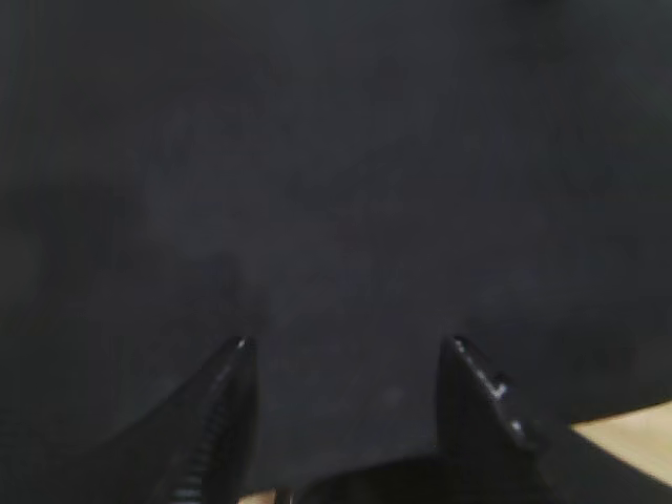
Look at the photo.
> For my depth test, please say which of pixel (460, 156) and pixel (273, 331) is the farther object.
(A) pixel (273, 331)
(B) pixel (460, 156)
(B)
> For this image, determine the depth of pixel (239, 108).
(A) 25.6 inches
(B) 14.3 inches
(B)
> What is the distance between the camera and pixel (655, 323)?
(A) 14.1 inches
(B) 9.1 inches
(A)
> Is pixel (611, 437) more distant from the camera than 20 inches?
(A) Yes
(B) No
(B)
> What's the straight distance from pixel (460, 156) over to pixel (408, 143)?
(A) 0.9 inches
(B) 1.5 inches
(B)
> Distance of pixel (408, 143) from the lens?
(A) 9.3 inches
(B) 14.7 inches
(B)
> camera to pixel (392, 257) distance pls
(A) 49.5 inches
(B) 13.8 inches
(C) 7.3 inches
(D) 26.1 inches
(B)
